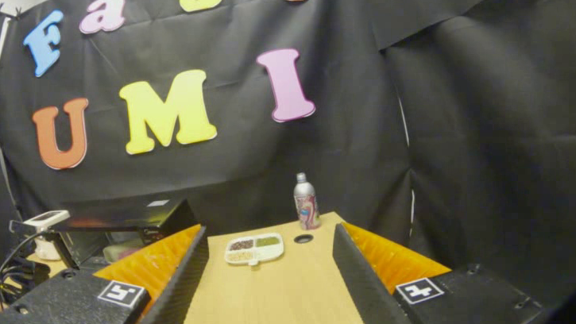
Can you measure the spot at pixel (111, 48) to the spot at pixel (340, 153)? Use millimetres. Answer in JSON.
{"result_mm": 1049}
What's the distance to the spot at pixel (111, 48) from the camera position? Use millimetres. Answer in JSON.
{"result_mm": 743}
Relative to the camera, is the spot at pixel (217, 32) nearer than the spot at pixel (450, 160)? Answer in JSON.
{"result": false}
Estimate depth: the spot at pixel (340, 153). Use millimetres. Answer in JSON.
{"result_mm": 975}
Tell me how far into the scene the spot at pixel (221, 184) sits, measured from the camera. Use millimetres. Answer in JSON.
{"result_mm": 889}
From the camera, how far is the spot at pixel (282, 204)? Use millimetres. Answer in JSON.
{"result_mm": 948}
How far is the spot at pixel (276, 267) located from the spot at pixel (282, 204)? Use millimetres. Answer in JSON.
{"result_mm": 386}
